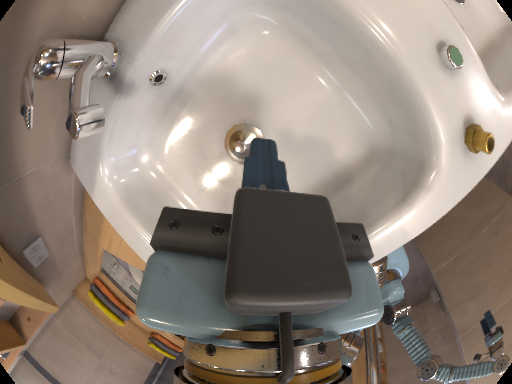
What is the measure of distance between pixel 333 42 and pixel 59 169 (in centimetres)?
52.3

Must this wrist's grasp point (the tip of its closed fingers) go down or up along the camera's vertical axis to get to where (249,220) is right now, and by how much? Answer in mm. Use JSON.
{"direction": "down", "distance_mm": 41}

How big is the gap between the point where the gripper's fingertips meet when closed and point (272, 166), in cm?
4.1

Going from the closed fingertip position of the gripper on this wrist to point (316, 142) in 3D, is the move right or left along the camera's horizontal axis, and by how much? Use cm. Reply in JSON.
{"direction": "right", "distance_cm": 7.5}

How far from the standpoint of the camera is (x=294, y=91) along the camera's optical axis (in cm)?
20.9

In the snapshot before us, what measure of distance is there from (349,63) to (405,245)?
5.261 feet

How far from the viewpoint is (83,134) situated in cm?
8.9

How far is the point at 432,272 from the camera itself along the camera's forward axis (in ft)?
2.216

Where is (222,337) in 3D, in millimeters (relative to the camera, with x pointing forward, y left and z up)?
(43, 10, -43)

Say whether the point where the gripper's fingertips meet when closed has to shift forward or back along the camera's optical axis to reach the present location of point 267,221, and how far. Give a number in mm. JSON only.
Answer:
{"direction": "back", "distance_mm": 106}

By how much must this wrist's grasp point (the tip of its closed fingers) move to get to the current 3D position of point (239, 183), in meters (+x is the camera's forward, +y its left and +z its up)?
(0.133, 0.030, -0.020)

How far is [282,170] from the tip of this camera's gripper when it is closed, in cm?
4.5

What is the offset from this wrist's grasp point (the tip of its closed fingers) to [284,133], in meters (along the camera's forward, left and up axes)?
(0.085, -0.034, 0.045)

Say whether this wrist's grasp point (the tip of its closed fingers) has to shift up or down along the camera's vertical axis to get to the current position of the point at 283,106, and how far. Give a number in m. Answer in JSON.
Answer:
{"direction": "up", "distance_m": 0.078}

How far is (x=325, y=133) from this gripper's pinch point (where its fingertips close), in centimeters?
11.7

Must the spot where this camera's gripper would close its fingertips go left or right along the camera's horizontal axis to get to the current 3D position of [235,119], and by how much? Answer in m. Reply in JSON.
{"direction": "left", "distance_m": 0.034}

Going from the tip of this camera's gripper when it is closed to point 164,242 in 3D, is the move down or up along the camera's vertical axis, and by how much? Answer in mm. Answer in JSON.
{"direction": "down", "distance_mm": 52}

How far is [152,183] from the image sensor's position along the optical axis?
0.296m

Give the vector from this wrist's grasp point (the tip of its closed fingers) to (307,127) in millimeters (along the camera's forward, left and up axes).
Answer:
(72, -63, 51)

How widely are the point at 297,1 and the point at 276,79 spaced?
0.352 feet
